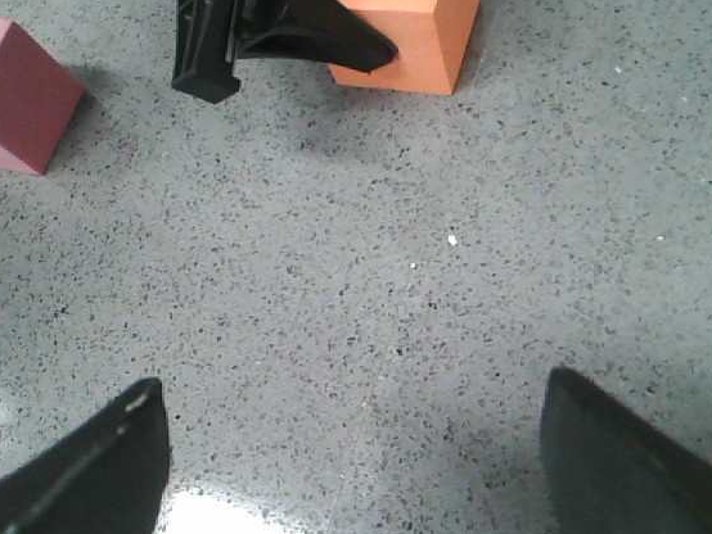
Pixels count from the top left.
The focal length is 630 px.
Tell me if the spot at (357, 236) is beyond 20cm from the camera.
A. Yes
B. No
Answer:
A
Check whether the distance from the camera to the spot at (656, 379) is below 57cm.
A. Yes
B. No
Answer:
A
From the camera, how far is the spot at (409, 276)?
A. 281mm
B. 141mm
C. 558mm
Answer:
A
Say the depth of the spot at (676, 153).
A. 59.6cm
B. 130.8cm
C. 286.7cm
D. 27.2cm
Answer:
D
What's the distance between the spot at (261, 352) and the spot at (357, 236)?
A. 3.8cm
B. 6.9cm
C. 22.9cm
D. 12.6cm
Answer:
B
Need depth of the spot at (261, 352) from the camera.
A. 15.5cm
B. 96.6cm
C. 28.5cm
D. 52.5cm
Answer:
C
